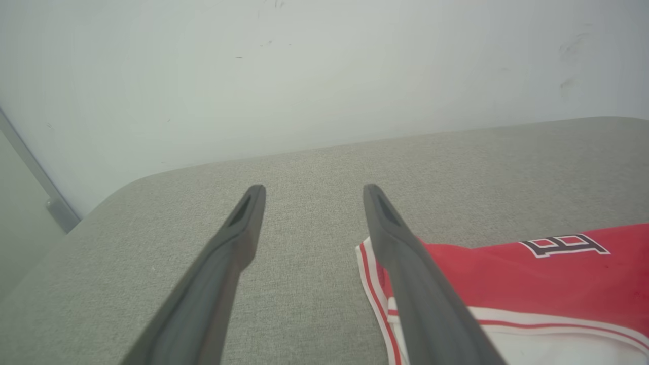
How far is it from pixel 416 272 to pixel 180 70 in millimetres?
658

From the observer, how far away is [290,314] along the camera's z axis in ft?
0.659

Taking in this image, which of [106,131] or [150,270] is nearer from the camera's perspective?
[150,270]

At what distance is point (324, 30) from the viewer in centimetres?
54.1

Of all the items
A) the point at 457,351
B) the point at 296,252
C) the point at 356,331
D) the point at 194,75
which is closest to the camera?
the point at 457,351

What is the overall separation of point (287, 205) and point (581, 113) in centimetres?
95.2

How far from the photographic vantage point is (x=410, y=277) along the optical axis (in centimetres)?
6.6

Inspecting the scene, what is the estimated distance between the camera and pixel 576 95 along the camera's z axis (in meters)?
0.686

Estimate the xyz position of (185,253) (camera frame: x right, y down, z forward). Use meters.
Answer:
(-0.152, 0.086, 0.268)

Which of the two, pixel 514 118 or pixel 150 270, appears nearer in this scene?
pixel 150 270

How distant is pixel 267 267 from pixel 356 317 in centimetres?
9.5

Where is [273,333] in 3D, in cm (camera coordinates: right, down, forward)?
(-3.9, 12.4, 19.0)

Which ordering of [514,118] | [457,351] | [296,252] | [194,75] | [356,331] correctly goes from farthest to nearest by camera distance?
1. [514,118]
2. [194,75]
3. [296,252]
4. [356,331]
5. [457,351]

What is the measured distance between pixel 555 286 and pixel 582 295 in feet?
0.060

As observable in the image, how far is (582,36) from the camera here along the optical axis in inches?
23.62

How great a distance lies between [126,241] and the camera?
0.301 meters

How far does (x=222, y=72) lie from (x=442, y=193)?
52.8 centimetres

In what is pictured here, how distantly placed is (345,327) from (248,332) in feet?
0.252

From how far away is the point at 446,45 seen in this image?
58.5 centimetres

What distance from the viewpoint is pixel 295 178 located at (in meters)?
0.376

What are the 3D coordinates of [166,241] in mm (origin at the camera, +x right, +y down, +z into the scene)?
(-187, 79, 288)

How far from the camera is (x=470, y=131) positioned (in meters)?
0.475

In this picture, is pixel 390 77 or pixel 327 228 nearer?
pixel 327 228
